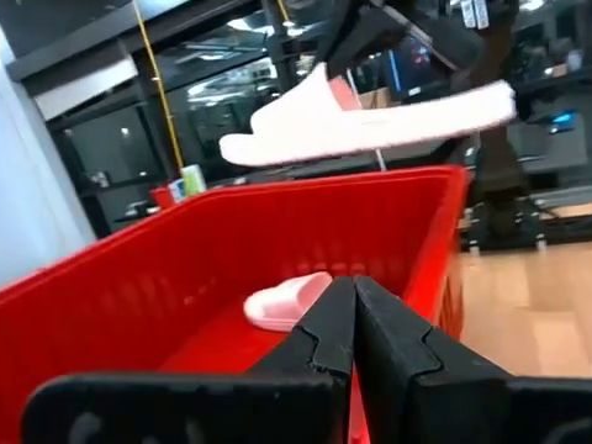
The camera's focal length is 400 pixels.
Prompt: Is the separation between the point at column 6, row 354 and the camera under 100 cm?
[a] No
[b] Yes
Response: b

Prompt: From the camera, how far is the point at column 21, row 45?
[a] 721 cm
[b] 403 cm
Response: b

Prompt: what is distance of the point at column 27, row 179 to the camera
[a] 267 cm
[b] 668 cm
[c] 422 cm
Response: c

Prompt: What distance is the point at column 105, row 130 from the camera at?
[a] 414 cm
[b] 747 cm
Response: a

